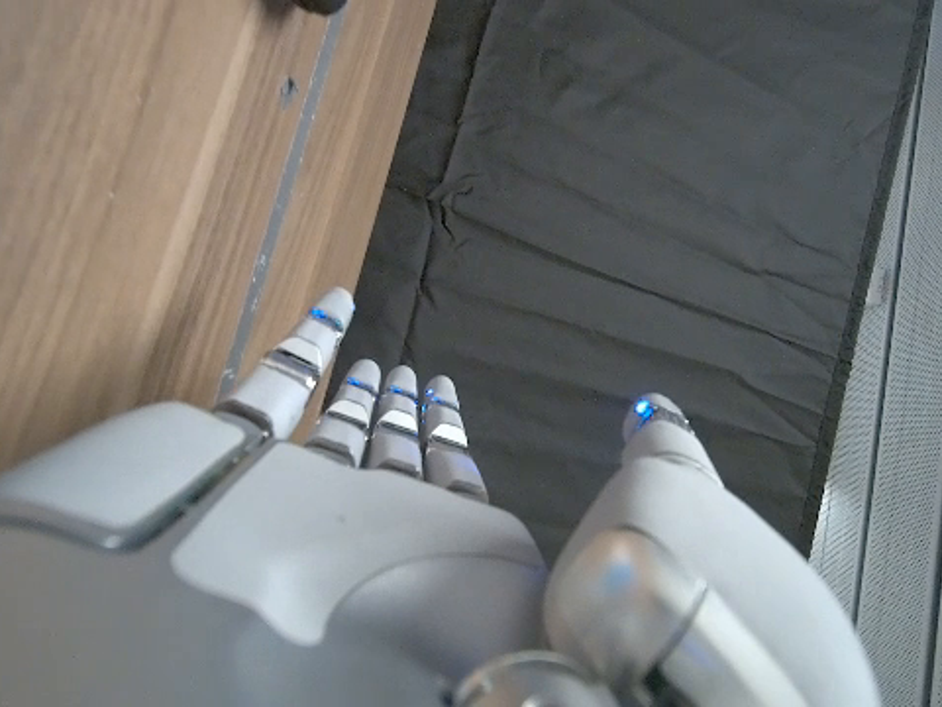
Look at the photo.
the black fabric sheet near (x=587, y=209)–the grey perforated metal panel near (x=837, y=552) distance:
144.9 cm
